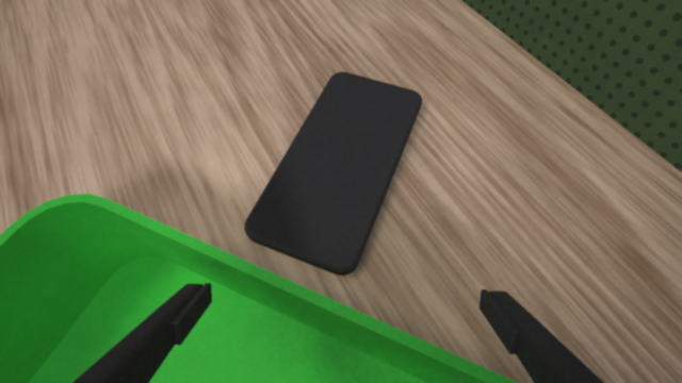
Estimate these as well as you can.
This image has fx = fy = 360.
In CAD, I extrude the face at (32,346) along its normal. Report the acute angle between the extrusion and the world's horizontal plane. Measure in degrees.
0°.

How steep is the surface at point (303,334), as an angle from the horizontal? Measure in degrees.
0°.

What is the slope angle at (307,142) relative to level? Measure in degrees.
0°.

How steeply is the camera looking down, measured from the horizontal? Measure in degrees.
60°.

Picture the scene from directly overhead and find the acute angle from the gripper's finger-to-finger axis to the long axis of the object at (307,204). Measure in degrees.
69°.

